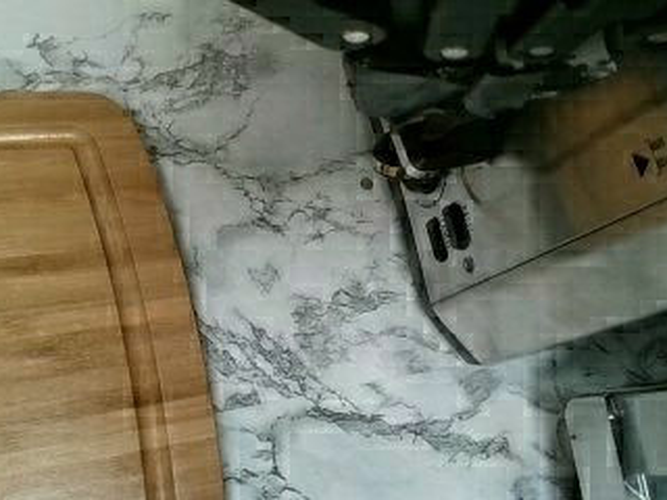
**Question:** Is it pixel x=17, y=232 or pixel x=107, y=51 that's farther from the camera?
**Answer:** pixel x=107, y=51

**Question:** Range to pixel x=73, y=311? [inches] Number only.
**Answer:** 8.8

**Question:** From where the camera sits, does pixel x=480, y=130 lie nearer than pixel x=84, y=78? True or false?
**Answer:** true

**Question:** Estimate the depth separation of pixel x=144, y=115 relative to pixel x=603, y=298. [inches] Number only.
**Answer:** 3.6

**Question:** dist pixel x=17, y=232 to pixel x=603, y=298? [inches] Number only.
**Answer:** 7.6

